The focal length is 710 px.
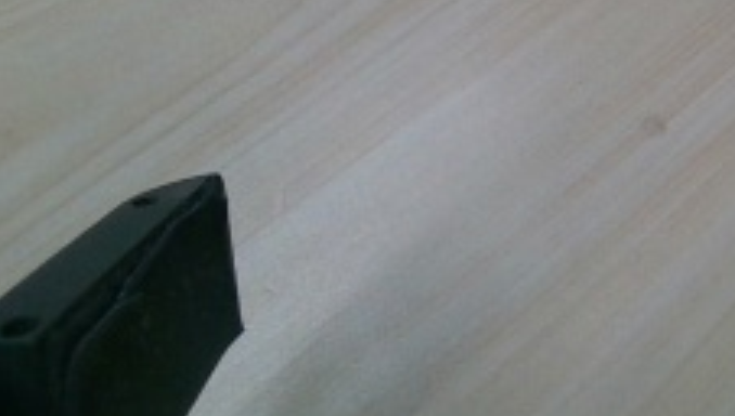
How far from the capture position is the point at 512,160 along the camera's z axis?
6.47 inches

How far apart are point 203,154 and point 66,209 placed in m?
0.029

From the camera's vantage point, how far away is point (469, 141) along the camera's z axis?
0.545 feet

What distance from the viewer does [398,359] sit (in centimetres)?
14.9

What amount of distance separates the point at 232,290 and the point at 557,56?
0.363ft

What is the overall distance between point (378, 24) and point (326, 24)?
13mm

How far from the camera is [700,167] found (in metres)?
0.165

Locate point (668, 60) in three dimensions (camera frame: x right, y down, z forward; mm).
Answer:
(79, -39, 175)

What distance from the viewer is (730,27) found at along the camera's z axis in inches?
7.06

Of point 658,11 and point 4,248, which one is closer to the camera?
point 4,248

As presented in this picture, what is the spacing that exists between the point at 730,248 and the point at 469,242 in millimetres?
63

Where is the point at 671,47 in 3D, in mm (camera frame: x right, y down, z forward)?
(81, -43, 177)

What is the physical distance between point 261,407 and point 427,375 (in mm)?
33

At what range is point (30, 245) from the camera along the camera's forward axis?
0.157m

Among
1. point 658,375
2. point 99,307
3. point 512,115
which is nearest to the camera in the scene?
point 99,307

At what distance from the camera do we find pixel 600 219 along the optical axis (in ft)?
0.524

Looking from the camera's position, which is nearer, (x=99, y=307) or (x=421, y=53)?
(x=99, y=307)

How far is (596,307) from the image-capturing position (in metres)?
0.153

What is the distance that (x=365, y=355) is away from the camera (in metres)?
0.149

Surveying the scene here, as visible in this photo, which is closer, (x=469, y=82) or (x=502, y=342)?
(x=502, y=342)

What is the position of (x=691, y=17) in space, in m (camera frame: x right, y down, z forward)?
(0.089, -0.052, 0.180)

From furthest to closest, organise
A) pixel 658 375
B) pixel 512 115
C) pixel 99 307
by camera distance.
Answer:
pixel 512 115 > pixel 658 375 > pixel 99 307

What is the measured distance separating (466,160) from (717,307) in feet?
0.218
